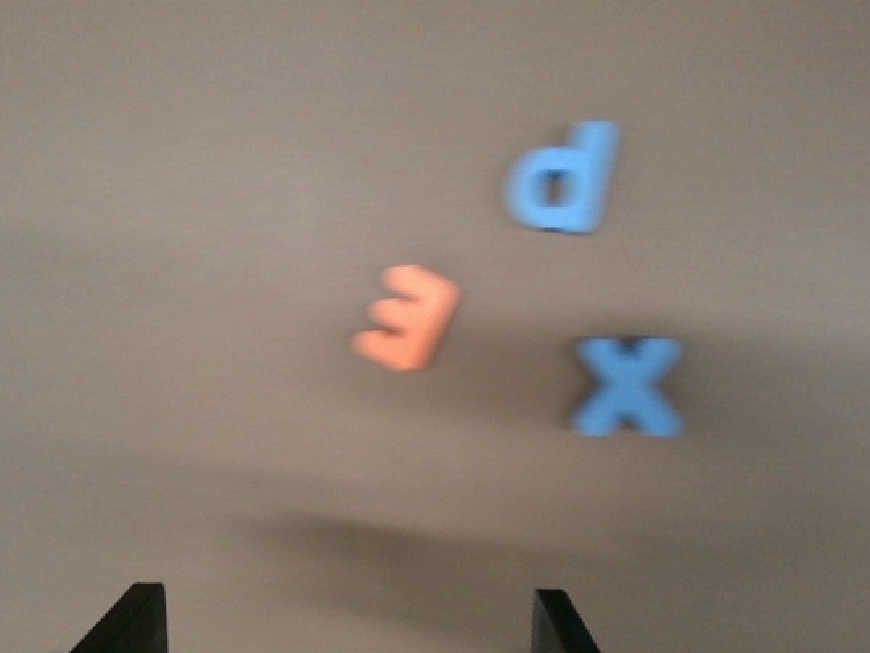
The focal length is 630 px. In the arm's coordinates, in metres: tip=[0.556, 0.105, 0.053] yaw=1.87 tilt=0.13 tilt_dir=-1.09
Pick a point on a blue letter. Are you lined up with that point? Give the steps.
Blue letter: pixel (582, 164)
Going straight down, the gripper lands at: (382, 536)
Offset right in the image ≈ 0.066 m
Offset up in the image ≈ 0.124 m
Image right, in the arm's axes = (cos(yaw), sin(yaw)) = (cos(1.87), sin(1.87)) = (-0.295, 0.956)
Image up, in the arm's axes = (-sin(yaw), cos(yaw)) = (-0.956, -0.295)
Move = offset right × image right + offset up × image up = 0.066 × (-0.295, 0.956) + 0.124 × (-0.956, -0.295) = (-0.138, 0.027) m
New position = tip + move = (0.556, 0.105) + (-0.138, 0.027) = (0.418, 0.132) m
Distance to move = √((-0.138)² + 0.027²) = 0.141 m
Lined up (within 0.02 m)? 0.141 ≥ 0.02, so no
